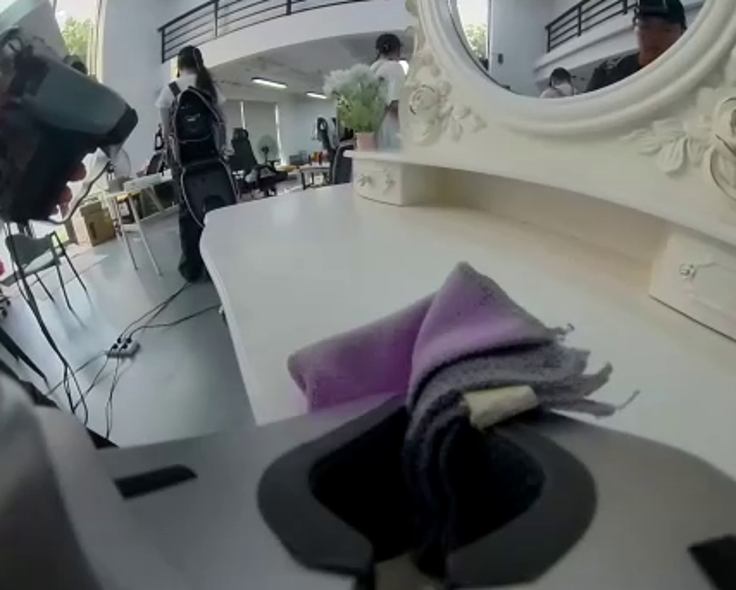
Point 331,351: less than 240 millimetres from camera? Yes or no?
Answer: yes
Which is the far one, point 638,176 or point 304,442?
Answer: point 638,176
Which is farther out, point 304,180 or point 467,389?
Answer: point 304,180
